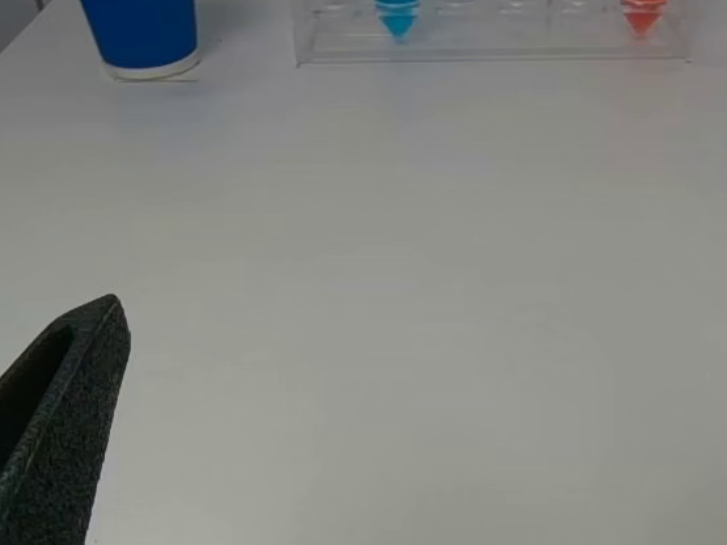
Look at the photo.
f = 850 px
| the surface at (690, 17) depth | 22.3 in. |
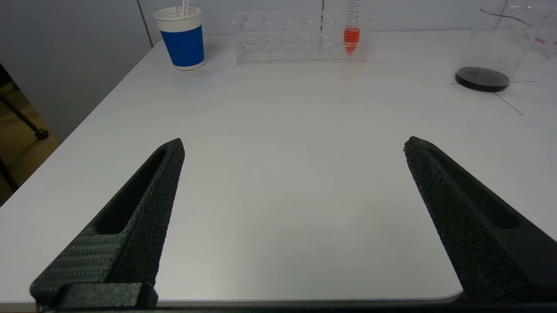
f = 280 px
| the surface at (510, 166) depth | 11.9 in. |
